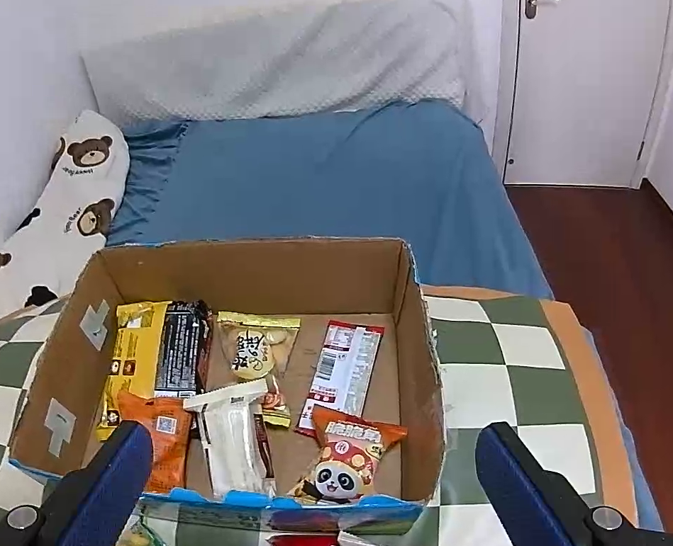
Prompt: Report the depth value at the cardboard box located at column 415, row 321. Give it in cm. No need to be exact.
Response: 37 cm.

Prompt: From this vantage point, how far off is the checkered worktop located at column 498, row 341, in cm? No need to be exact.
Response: 46 cm.

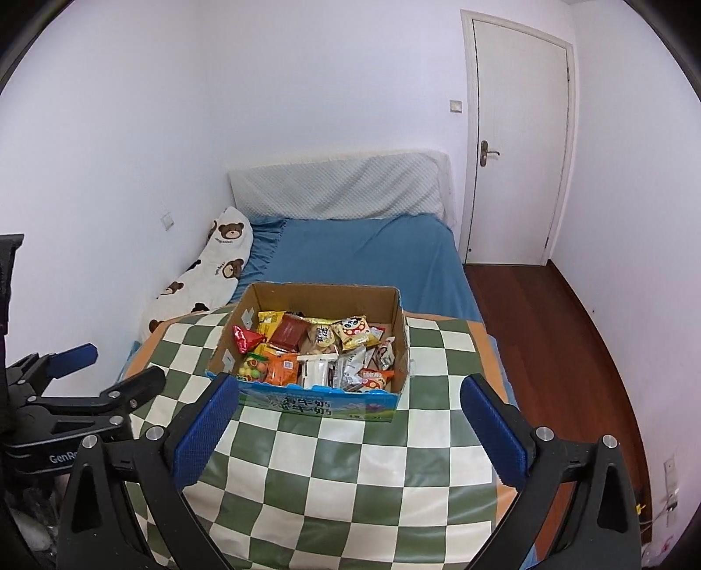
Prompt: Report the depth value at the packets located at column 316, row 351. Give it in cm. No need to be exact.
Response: 53 cm.

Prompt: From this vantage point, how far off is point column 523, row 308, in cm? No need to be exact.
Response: 153 cm.

